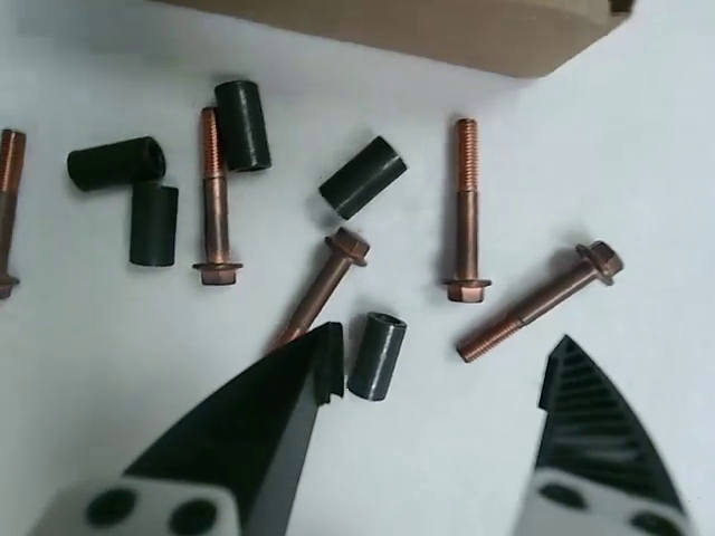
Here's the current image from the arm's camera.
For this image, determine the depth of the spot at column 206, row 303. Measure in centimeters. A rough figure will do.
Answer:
21
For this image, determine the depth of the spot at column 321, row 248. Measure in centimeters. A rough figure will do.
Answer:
21
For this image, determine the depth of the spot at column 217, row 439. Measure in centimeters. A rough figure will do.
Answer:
9
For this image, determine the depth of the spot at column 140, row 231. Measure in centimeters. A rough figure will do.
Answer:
20
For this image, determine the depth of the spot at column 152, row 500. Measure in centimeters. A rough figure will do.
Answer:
7
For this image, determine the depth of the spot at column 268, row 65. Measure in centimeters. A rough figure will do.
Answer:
20
